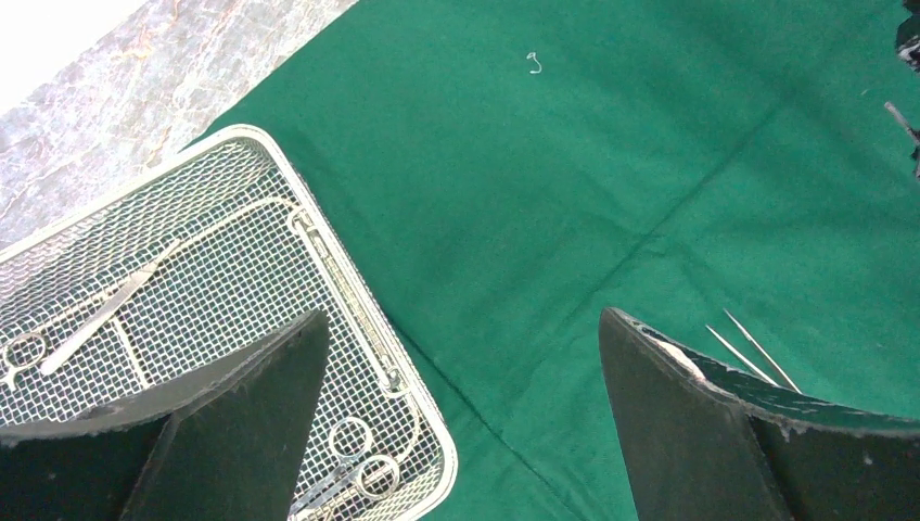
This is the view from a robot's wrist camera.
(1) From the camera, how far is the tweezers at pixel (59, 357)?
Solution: 322 mm
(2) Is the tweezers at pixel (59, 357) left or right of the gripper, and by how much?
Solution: 281 mm left
